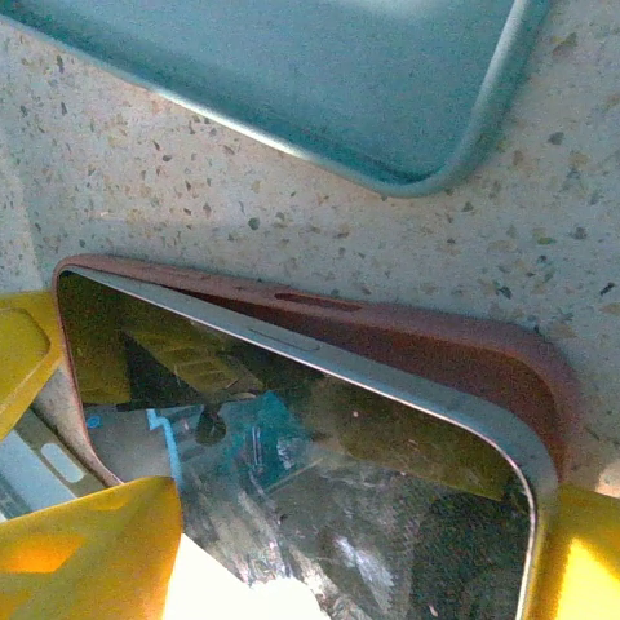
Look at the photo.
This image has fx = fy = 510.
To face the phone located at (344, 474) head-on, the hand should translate 0.1 cm right and 0.2 cm up.
